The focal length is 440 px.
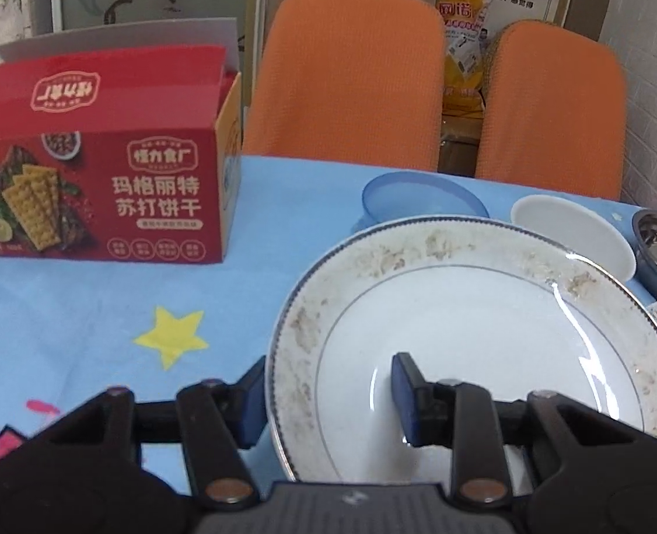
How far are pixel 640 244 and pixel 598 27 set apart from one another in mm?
1157

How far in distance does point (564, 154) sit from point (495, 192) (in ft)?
1.766

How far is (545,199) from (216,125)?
270 mm

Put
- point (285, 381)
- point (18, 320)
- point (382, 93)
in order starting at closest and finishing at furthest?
point (285, 381) → point (18, 320) → point (382, 93)

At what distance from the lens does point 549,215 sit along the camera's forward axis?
1.115 feet

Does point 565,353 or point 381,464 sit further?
point 565,353

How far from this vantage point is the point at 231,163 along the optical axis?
32.2cm

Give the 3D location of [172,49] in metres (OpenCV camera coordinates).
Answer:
(-0.102, -0.137, 0.240)

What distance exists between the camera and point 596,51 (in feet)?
2.402

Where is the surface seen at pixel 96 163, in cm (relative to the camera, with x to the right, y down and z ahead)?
(-15.1, -6.5, 24.7)

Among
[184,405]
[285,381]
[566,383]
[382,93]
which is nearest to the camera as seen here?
[184,405]

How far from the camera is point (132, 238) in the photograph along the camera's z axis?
0.946 ft

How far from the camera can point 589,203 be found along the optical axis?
0.434m

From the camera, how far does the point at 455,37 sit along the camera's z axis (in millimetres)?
1008

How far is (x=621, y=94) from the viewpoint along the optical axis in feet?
2.492

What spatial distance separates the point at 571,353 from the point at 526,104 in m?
0.766

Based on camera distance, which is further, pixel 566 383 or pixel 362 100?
pixel 362 100

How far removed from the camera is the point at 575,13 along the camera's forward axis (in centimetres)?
100.5

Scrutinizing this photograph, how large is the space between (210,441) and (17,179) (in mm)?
277

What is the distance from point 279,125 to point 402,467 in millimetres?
748

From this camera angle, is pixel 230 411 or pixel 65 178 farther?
pixel 65 178

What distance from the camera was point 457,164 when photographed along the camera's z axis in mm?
1069

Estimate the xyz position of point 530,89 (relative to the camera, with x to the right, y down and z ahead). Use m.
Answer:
(0.406, -0.361, 0.763)
